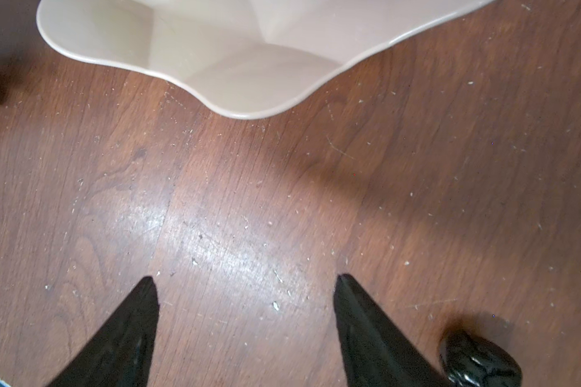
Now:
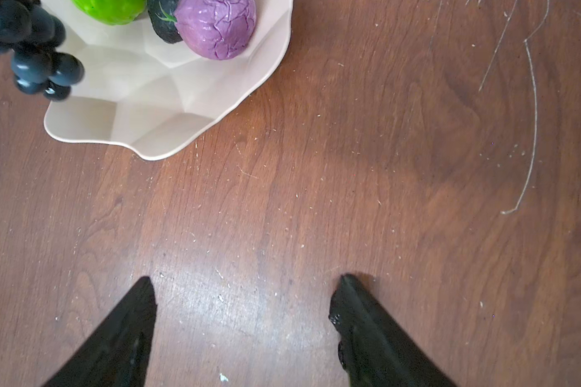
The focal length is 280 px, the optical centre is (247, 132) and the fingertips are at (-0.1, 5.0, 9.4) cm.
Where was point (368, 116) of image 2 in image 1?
[553, 98]
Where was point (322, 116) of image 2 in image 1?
[476, 84]
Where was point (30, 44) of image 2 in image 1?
out of view
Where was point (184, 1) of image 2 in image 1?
out of view
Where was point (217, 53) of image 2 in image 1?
out of view
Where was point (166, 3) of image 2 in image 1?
out of view
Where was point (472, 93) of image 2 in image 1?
out of view
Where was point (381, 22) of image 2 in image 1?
out of view
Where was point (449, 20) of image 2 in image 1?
out of view
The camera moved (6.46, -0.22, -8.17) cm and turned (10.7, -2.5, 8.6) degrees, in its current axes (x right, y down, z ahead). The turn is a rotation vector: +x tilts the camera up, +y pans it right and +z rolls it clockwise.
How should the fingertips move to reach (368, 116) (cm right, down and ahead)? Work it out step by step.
Same point in image 1: (553, 98)
Lens distortion: small
With the camera's turn undone = (553, 98) rotated by (-10.7, 2.5, -8.6) degrees = (569, 102)
Parallax in x = 569 - 368 = 201 px
Pixels from centre = 569 - 247 = 322 px
Depth = (focal length * move right - pixels from centre * move ahead) / parallax = (280 * 6.46 - 322 * (-8.17)) / 201 = (1808.8 - (-2630.74)) / 201 = 4439.54 / 201 = 22.1 cm
Right of the camera ~ 9.6 cm
Down from the camera ~ -1.1 cm
From the fingertips = (right, down, depth) - fingertips = (9.6, -1.1, 22.1) - (-0.1, 5.0, 9.4) = (9.7, -6.1, 12.7) cm
Is that point where the fingertips would close? no
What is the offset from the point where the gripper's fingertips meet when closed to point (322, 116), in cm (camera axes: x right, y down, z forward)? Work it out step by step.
Same point in image 1: (476, 84)
Lens distortion: small
With the camera's turn undone = (476, 84) rotated by (-10.7, 2.5, -8.6) degrees = (485, 101)
Parallax in x = 485 - 322 = 163 px
Pixels from centre = 485 - 247 = 238 px
Depth = (focal length * move right - pixels from centre * move ahead) / parallax = (280 * 6.46 - 238 * (-8.17)) / 163 = (1808.8 - (-1944.46)) / 163 = 3753.26 / 163 = 23.0 cm
Right of the camera = (x - centre x) * depth / focal length = (322 - 247) * 23.0 / 280 = 6.2 cm
Down from the camera = (y - centre y) * depth / focal length = (116 - 132) * 23.0 / 280 = -1.3 cm
From the fingertips = (right, down, depth) - fingertips = (6.2, -1.3, 23.0) - (-0.1, 5.0, 9.4) = (6.3, -6.3, 13.6) cm
Is that point where the fingertips would close? no
